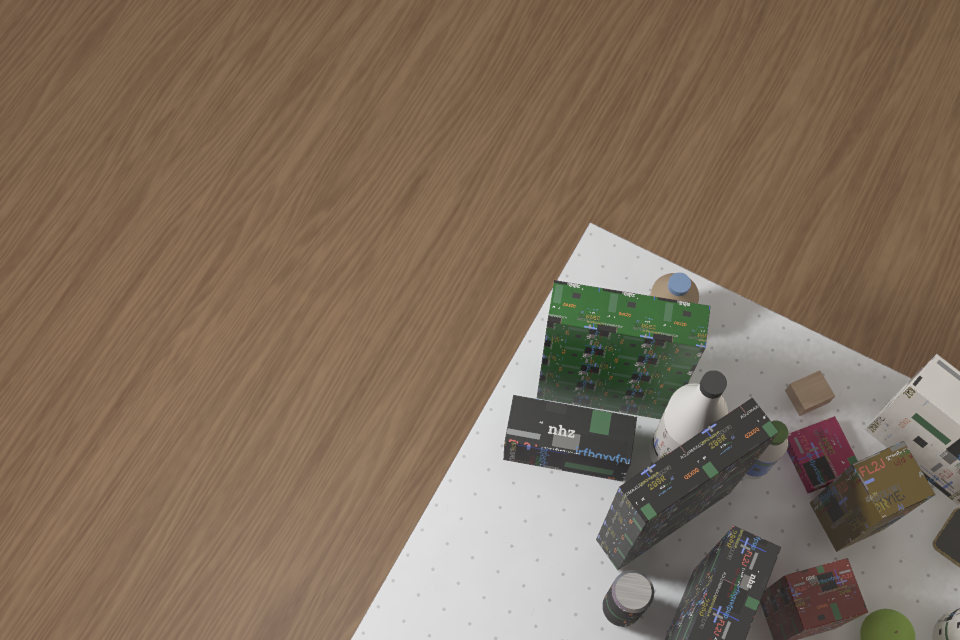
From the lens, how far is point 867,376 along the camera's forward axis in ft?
5.77

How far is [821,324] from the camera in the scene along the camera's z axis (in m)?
2.71

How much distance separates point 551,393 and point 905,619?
55.0 centimetres

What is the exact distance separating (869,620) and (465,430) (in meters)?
1.18

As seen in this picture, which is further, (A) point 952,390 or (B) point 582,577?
(B) point 582,577

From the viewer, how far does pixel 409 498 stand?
101.08 inches

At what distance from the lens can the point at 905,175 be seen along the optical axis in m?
2.85

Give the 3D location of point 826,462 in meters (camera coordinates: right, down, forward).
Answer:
(0.479, 0.197, 1.684)

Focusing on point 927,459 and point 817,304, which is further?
point 817,304

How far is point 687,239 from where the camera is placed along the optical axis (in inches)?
109.86

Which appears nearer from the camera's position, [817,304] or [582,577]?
[582,577]

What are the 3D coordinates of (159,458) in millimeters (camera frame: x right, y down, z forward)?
(-684, 296, 2600)

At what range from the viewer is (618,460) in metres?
1.61

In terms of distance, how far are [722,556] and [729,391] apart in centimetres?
41.6

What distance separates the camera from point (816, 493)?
1.70 meters

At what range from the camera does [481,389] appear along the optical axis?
2657 mm

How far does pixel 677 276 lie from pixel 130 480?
1424mm
